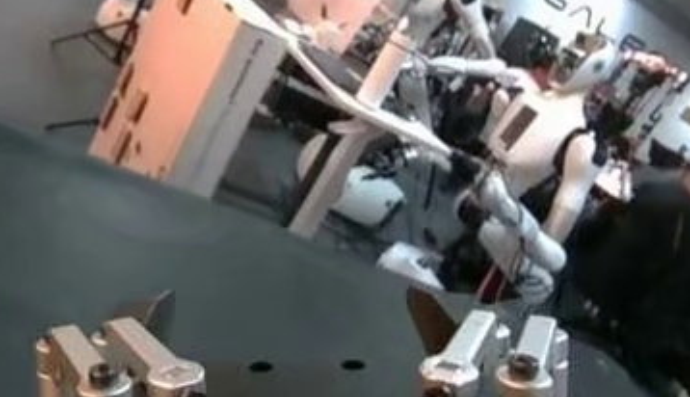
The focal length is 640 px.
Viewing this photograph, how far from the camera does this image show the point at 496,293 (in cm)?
234.8

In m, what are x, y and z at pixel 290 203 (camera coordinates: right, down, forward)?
(-0.263, 0.020, 2.946)

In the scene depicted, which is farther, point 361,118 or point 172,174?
point 361,118

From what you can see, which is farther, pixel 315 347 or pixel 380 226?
pixel 380 226

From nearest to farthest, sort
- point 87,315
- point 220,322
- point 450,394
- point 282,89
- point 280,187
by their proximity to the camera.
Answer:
point 450,394 < point 87,315 < point 220,322 < point 280,187 < point 282,89

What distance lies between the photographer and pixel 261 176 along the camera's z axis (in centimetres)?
312.7

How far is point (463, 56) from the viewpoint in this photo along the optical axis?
3.154 metres

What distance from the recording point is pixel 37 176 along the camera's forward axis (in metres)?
0.501

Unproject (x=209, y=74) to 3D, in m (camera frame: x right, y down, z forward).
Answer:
(-0.273, -0.248, 1.230)

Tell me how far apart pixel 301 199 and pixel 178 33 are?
130.7cm

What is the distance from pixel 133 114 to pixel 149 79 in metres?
0.109

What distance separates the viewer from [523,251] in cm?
204.4

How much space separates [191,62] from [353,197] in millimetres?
1813

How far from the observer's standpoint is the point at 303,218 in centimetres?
175.8

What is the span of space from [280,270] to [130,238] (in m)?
0.158

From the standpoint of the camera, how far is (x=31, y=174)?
0.498 metres

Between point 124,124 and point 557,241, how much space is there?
1387mm

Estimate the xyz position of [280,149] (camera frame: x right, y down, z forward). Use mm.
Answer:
(-385, -288, 3680)

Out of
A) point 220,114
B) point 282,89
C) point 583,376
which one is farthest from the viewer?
point 282,89

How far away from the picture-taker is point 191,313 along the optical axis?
0.473 meters

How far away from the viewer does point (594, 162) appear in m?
2.060

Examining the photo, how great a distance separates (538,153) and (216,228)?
5.610 ft

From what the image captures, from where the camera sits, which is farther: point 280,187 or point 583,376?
point 280,187
